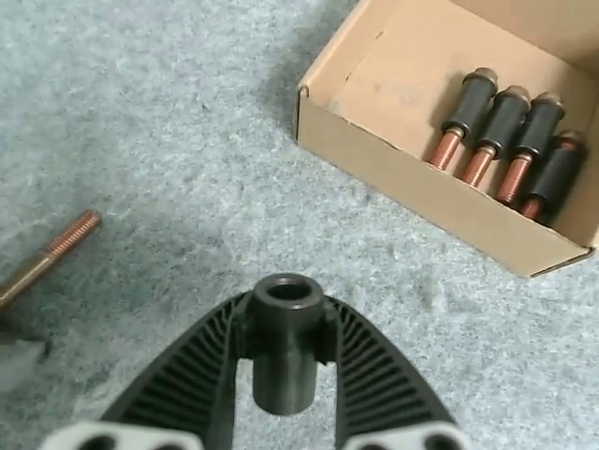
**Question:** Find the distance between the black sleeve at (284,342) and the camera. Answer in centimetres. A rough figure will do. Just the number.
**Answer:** 11

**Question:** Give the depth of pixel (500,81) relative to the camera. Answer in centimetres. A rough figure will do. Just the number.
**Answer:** 27

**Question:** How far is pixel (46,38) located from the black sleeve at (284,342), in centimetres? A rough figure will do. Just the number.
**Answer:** 25

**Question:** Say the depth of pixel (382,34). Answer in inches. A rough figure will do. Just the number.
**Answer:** 11

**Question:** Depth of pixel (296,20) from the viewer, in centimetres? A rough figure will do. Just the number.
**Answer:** 27

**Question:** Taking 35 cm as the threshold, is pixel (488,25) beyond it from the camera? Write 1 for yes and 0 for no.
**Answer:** 0

